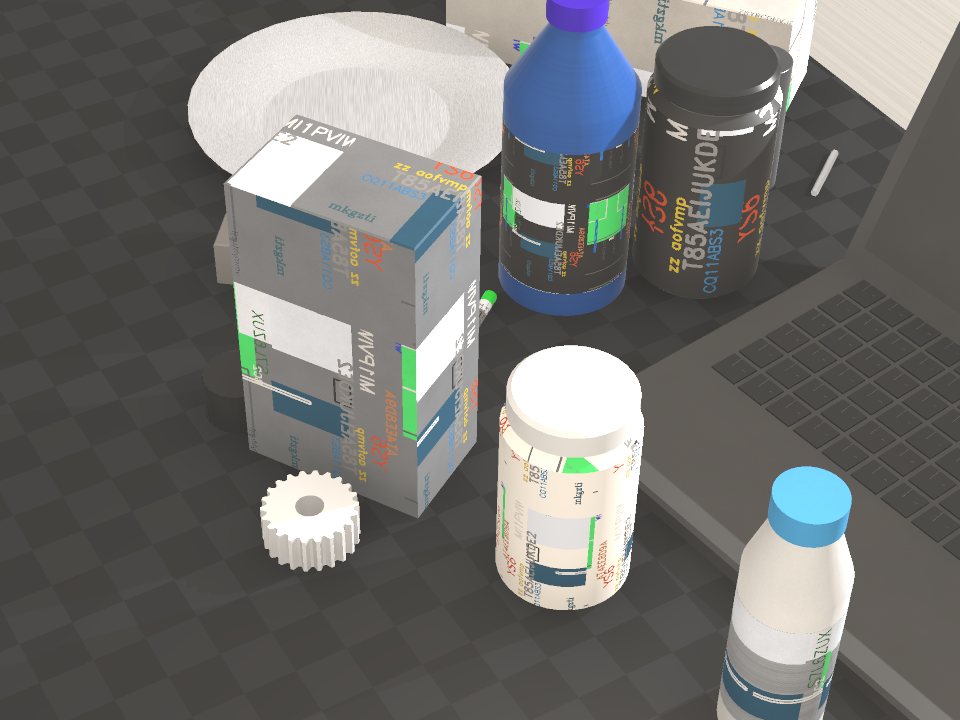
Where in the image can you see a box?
(357,309)

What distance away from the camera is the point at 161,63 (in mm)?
1155

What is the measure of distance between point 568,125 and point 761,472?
0.190 meters

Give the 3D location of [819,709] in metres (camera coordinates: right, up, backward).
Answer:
(0.140, -0.144, -0.771)

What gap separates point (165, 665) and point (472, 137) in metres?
0.399

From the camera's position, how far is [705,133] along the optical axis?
0.919 metres

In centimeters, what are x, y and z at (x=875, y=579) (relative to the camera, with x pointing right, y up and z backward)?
(17.7, -9.8, -83.9)

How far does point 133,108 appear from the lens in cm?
112.0

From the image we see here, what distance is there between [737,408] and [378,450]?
0.184 metres

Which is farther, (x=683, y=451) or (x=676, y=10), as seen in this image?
(x=676, y=10)

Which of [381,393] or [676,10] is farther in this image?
[676,10]

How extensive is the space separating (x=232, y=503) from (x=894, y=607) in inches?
12.12

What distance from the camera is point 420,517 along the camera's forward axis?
879 millimetres

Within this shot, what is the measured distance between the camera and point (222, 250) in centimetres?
98.5

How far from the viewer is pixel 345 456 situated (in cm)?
87.6

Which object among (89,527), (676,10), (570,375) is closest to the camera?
(570,375)

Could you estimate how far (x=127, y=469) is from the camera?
2.950ft

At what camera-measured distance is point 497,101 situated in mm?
1106
